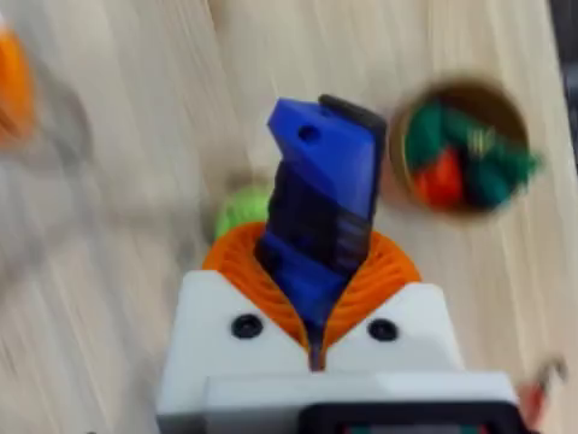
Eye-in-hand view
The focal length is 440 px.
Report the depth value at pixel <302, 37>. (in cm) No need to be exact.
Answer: 44cm
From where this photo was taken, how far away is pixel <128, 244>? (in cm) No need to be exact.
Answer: 41cm
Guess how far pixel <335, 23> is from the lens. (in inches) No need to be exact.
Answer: 18in
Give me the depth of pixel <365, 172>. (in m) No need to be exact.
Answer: 0.15m
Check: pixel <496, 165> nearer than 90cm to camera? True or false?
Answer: true
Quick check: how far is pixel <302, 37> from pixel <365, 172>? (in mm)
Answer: 338mm
